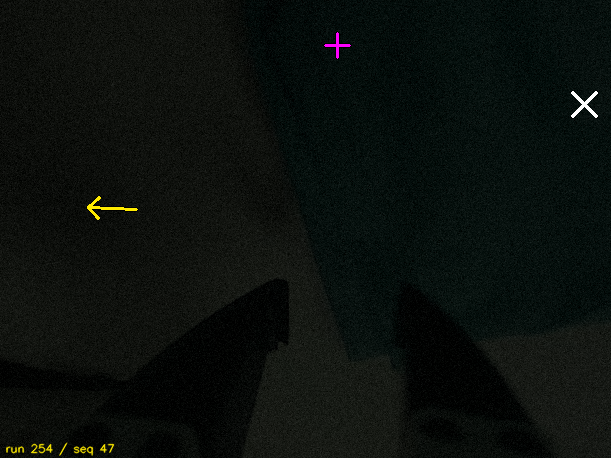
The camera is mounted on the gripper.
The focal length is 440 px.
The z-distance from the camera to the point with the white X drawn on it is 11.5 cm.
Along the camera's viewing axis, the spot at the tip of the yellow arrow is 13.5 cm out.
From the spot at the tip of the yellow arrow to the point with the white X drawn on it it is 14.2 cm.
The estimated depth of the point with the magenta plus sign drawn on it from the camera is 11.2 cm.
